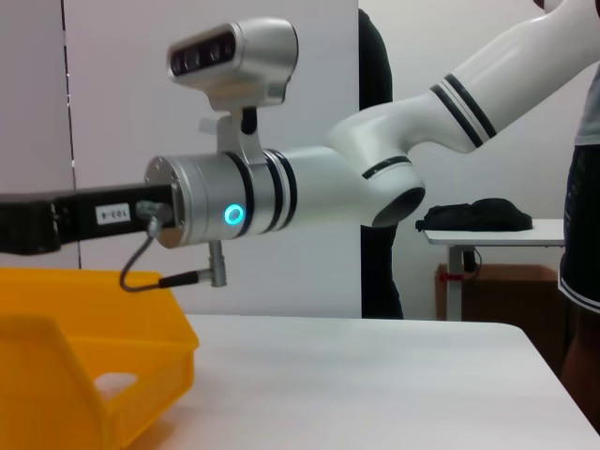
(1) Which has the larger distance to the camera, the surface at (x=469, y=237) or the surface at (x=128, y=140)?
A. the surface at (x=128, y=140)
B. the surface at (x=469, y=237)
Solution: B.
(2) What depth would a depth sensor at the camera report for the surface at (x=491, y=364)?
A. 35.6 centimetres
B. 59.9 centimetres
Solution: B.
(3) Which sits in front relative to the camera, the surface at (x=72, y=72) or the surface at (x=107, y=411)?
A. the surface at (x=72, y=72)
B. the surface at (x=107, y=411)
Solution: B.
